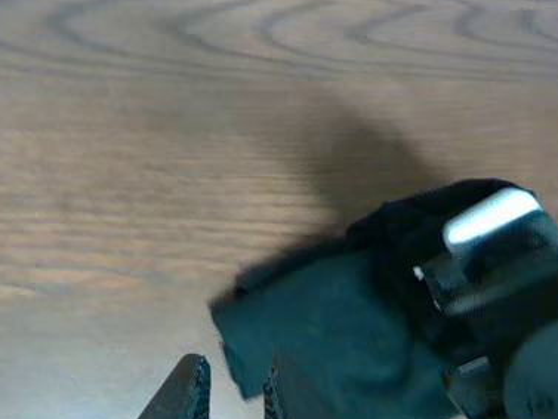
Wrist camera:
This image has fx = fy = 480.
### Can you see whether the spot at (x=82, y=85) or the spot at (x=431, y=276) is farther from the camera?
The spot at (x=82, y=85)

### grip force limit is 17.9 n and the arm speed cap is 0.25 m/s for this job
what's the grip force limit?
the grip force limit is 17.9 n.

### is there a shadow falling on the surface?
yes, there's a soft shadow next to the dark item.

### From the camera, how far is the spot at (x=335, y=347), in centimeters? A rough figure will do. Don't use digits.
Forty-one centimetres

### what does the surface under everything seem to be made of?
it looks like wood, or something with a wood grain finish.

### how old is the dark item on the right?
can't tell from a photo

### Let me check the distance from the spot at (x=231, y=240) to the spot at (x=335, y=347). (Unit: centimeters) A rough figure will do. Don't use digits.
Thirteen centimetres

